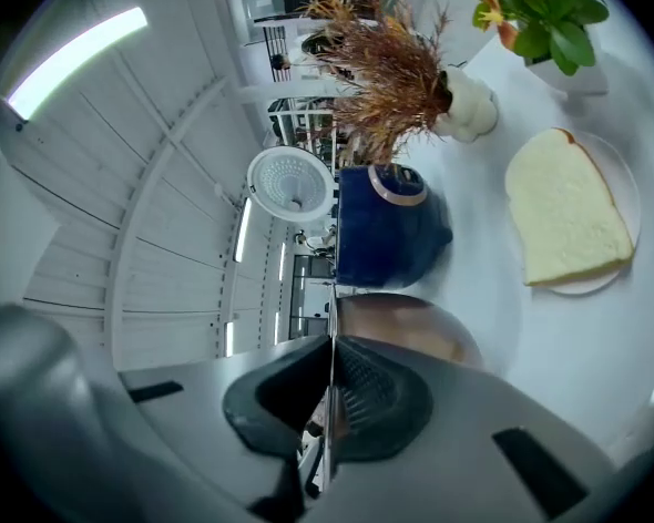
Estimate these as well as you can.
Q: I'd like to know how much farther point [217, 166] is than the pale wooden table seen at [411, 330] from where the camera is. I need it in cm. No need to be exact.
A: There isn't a pale wooden table in this view.
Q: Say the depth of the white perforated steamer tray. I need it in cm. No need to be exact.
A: About 47 centimeters.
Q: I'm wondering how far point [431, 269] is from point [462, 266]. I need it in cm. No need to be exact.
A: About 10 centimeters.
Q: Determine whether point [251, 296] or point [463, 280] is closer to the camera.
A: Point [463, 280].
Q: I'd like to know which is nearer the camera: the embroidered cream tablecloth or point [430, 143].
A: I can't find the embroidered cream tablecloth in this picture.
